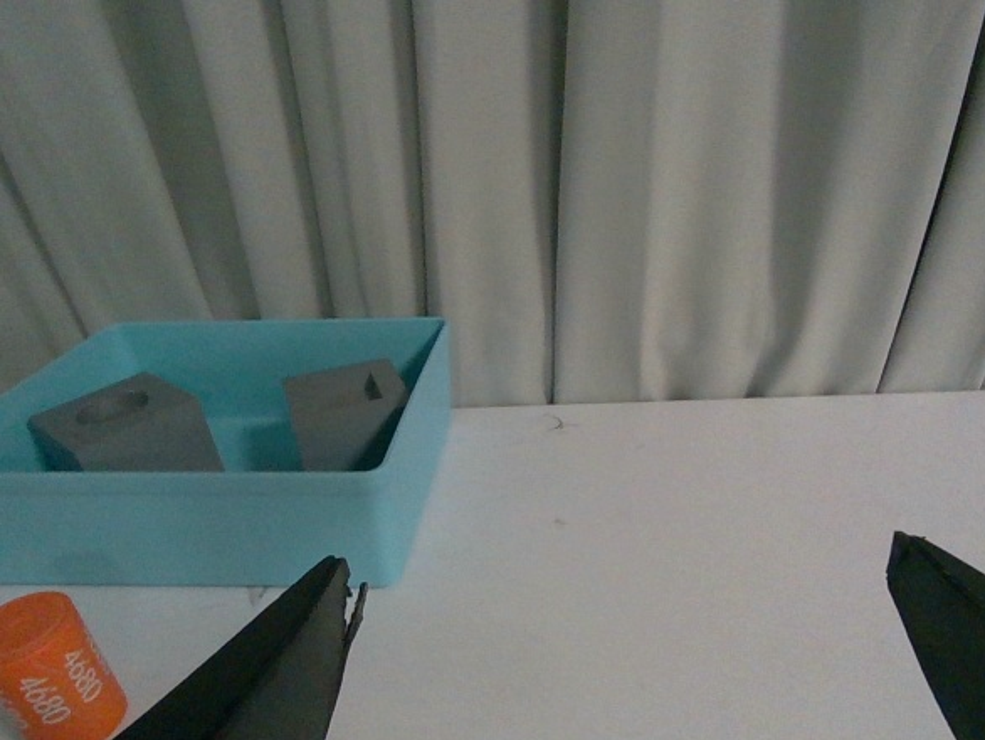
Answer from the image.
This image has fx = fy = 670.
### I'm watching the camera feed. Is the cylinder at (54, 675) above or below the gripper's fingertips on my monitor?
below

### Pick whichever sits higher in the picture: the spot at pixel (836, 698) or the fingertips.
the fingertips

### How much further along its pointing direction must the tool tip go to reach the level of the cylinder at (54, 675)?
14.2 cm

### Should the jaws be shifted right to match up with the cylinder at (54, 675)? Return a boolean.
false

